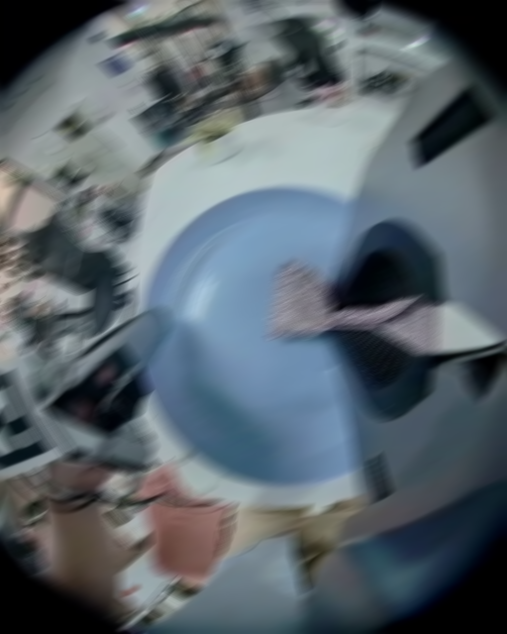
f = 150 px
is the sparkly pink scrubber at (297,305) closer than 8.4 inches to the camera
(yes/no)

yes

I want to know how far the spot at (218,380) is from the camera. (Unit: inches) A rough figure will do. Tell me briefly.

5 inches or so.

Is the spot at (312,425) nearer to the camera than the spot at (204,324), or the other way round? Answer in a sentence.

The spot at (312,425) is closest.

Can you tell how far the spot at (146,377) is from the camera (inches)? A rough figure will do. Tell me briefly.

5 inches from the camera.

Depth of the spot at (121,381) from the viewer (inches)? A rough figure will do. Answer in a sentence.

It's about 3 inches away.

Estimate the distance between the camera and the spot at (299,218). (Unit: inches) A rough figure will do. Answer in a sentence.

The depth is 5 inches.

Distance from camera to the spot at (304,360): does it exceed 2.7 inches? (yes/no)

yes

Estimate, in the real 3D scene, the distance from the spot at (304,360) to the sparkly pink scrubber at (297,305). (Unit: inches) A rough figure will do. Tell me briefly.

Somewhere around 2 inches.

